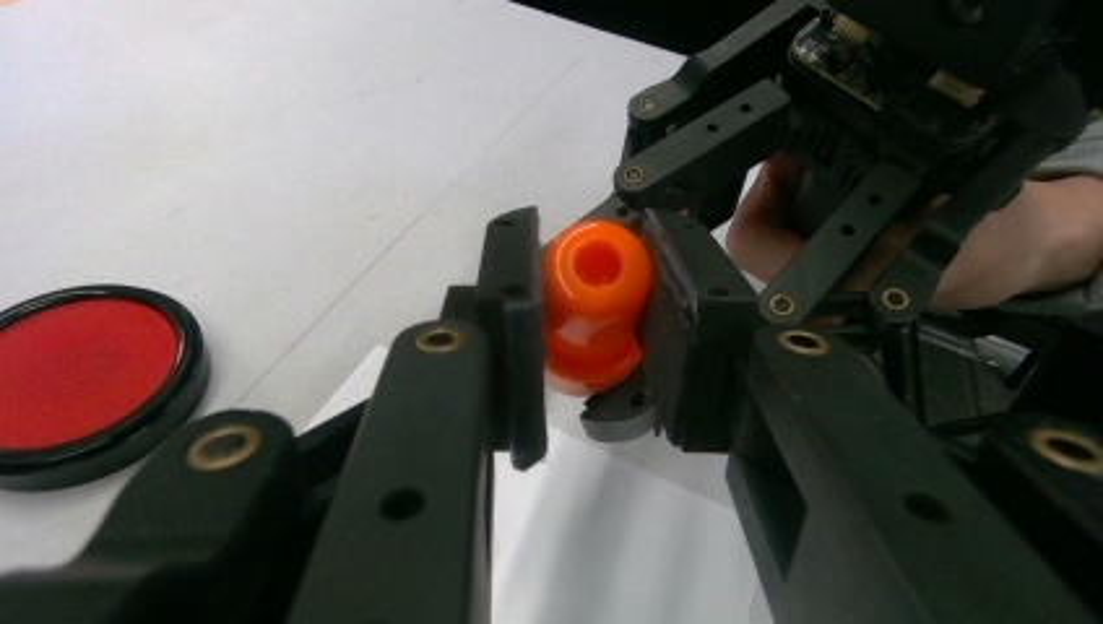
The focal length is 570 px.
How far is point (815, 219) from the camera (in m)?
0.170
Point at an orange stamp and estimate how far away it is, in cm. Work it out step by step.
Pixel: (591, 305)
Edges: (596, 219), (602, 390)
Size in the image = sqrt((602 - 596)^2 + (390 - 219)^2) = 171 px
Real size: about 3.1 cm
Depth = focal length * real size / size in the image = 570 * 3.1 / 171 = 10.3 cm
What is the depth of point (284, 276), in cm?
22.1
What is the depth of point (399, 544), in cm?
4.6
